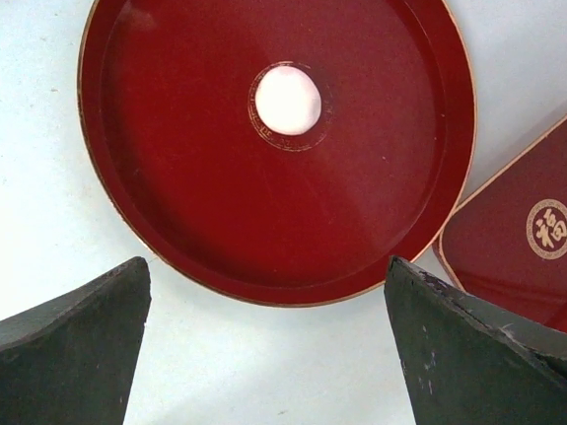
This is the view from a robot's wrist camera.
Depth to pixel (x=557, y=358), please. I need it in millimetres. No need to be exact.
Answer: 66 millimetres
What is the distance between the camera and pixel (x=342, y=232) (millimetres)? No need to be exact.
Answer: 338 millimetres
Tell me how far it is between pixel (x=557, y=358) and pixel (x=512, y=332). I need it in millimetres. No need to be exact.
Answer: 18 millimetres
